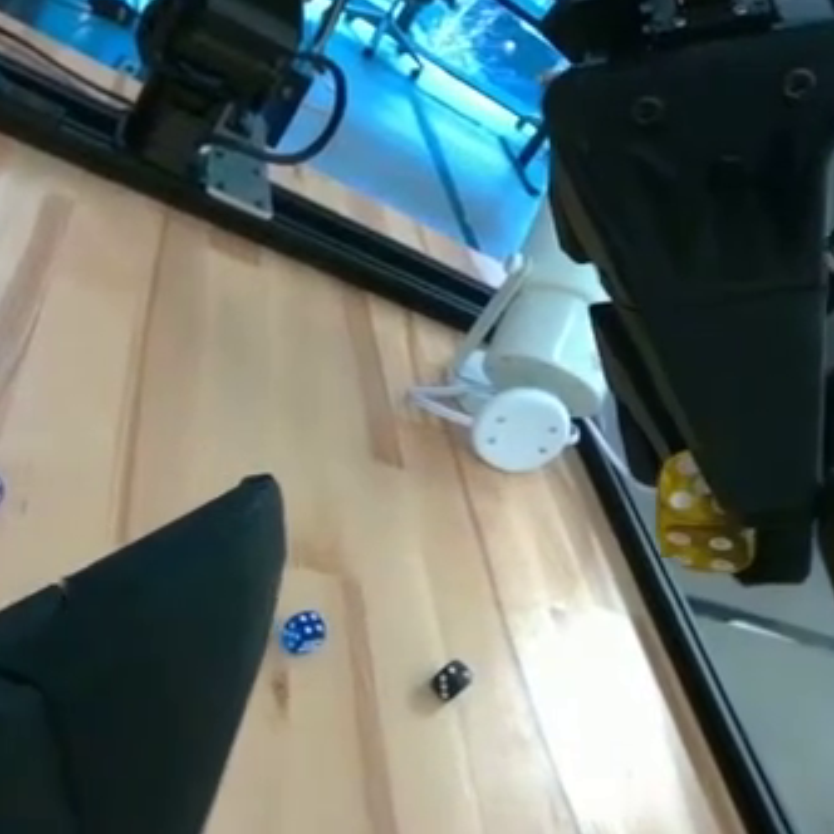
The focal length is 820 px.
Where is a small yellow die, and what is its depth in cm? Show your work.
Pixel: (704, 538)
Endpoints: (658, 481), (730, 571)
Span in pixels = √((730 - 658)² + (571 - 481)²) = 115 px
Physical span ≈ 1.7 cm
Distance = focal length · physical span / span in pixels = 820 · 1.7 / 115 = 12.1 cm
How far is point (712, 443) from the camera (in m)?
0.116
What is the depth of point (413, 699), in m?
0.383
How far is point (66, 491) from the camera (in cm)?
35.2
